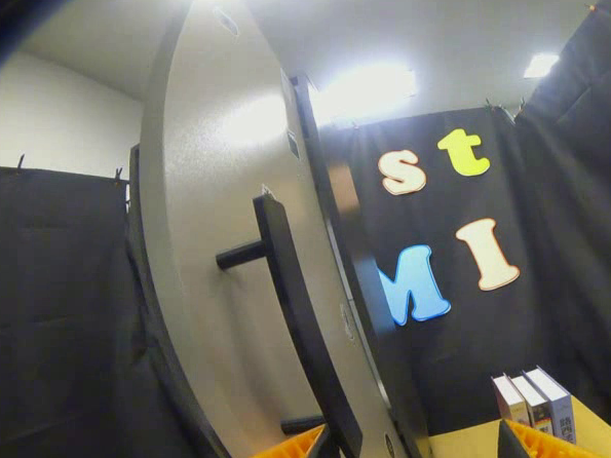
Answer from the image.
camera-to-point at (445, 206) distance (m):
1.25
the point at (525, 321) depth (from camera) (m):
0.96
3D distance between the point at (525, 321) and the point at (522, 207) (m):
0.53
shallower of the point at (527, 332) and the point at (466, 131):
point at (527, 332)
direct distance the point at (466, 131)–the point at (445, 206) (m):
0.48
